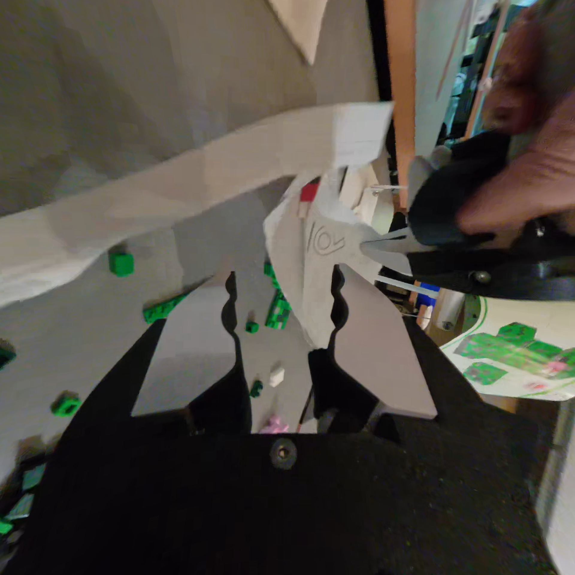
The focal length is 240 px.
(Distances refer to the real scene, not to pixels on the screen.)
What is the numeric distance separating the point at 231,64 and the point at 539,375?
1.512 feet

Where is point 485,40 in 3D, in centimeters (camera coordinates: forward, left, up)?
(184.5, -151.8, 189.1)

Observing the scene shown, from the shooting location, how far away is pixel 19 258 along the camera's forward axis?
91 mm

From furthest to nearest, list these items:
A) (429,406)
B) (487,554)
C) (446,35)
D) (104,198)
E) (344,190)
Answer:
(446,35)
(344,190)
(104,198)
(429,406)
(487,554)

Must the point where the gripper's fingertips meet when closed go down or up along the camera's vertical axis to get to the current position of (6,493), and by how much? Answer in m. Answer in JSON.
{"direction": "down", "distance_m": 0.105}

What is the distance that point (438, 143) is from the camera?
130.5cm

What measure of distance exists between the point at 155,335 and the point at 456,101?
2990mm

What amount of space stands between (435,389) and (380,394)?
16 millimetres

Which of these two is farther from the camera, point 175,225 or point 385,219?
point 385,219

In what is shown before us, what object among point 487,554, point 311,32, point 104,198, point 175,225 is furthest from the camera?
point 311,32

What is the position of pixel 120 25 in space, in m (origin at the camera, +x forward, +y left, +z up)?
(0.104, 0.072, 0.112)

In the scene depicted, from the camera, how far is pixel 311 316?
0.189 meters

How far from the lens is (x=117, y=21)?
0.337ft

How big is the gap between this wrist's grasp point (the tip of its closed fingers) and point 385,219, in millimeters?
508

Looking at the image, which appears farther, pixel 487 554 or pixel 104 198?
pixel 104 198

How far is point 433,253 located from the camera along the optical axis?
0.384 feet

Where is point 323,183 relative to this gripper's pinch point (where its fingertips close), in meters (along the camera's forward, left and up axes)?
(0.012, -0.025, 0.057)

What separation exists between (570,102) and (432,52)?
1.467 ft

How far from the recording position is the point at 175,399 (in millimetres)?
64

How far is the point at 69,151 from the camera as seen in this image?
0.329 feet

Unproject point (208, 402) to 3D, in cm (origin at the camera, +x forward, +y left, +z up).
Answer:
(6.6, 2.1, -3.1)

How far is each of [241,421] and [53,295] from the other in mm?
198

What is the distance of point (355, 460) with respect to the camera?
4.9cm

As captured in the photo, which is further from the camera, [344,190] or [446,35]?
[446,35]

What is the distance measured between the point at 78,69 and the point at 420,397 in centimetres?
17.0

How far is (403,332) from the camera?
3.31 inches

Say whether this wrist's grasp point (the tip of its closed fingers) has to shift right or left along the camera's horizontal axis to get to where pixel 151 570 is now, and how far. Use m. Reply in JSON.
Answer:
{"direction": "left", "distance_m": 0.019}
